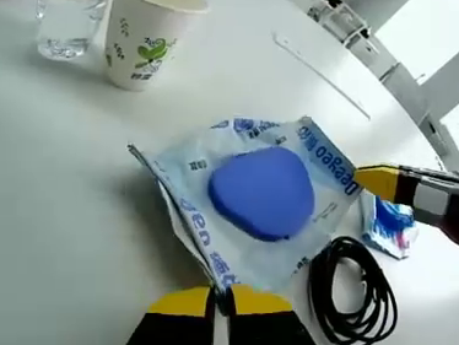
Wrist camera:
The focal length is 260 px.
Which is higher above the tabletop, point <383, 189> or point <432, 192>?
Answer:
Point <432, 192>
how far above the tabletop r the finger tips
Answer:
2.6 centimetres
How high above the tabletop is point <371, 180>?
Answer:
5.9 centimetres
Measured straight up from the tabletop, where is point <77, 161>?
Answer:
0.0 centimetres
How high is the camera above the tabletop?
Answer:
14.1 centimetres
